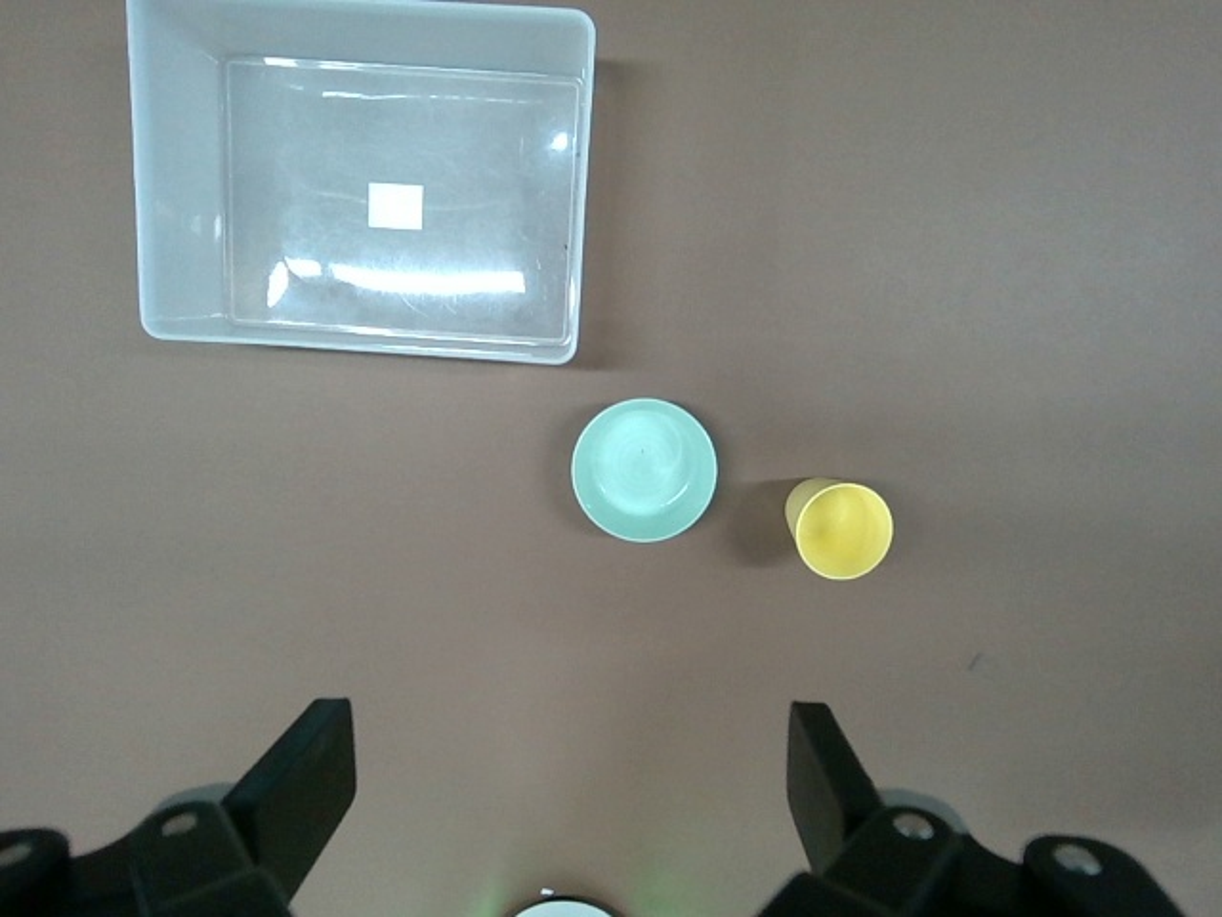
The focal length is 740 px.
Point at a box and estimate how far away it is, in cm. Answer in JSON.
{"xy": [170, 230], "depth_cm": 55.8}
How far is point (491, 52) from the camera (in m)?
0.566
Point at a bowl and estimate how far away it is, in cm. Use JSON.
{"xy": [648, 470], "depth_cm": 65.5}
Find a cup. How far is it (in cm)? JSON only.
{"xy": [844, 530], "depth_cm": 62.6}
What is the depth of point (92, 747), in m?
0.701
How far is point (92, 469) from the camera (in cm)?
65.4
